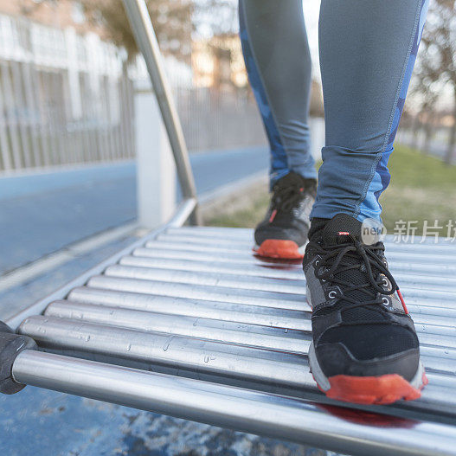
Which is the more faraway one, the red shoe sole located at (373, 388) or the metal roller located at (395, 265)?
Answer:
the metal roller
I need the width of the black sneaker located at (358, 319).
Answer:
103 millimeters
If I'm looking through this camera, how far away is the black sneaker located at (358, 319)?
Answer:
505 millimeters
